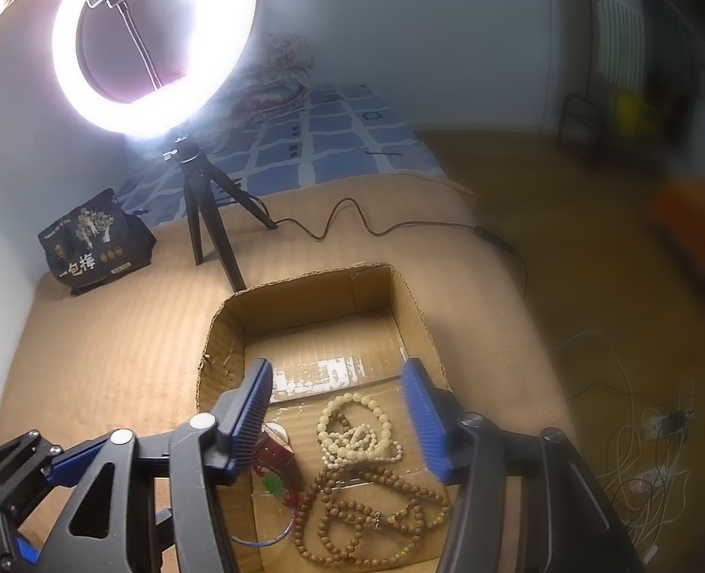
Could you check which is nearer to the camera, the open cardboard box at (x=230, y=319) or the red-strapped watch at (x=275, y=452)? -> It looks like the red-strapped watch is nearer.
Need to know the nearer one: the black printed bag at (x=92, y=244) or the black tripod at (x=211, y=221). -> The nearer one is the black tripod.
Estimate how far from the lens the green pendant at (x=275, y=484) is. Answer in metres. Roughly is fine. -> About 0.19 m from the camera.
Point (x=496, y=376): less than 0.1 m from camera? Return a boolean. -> False
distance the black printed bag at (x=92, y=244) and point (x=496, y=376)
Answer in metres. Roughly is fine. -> About 0.61 m, straight-line.
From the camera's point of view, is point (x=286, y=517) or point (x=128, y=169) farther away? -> Point (x=128, y=169) is farther.
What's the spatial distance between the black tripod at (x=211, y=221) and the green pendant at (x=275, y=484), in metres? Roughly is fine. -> My estimate is 0.28 m.
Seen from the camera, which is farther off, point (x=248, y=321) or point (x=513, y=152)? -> That's point (x=513, y=152).
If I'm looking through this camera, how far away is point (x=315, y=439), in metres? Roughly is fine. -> Maybe 0.22 m.
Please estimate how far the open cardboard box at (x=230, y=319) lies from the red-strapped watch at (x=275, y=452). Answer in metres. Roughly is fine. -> I get 0.13 m.
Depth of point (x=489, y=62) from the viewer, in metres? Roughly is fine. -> Somewhere near 1.11 m.
